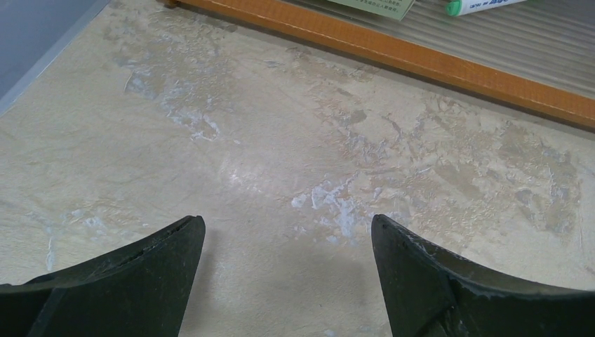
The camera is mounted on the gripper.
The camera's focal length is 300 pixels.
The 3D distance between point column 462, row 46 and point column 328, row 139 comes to 152 mm.
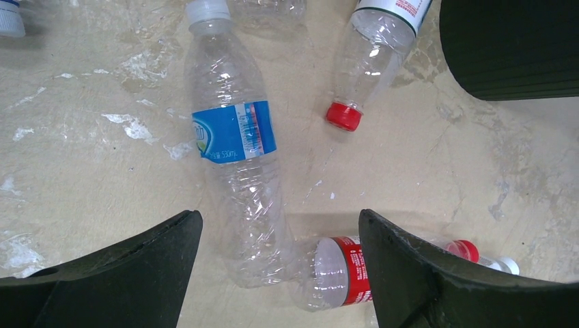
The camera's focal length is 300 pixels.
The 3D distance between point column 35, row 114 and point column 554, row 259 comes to 702 mm.
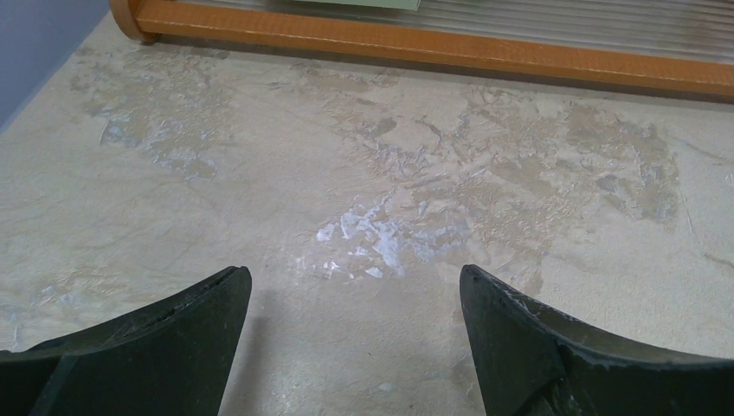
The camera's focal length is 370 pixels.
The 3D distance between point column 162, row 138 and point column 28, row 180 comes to 68 mm.
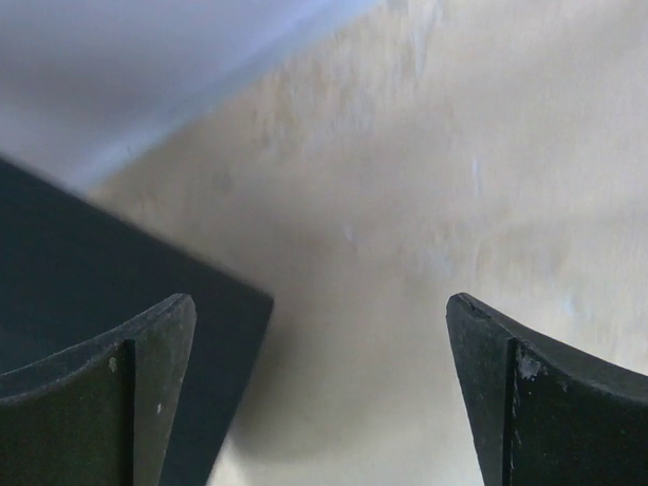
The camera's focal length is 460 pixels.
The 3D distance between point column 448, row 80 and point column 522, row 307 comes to 134 mm.
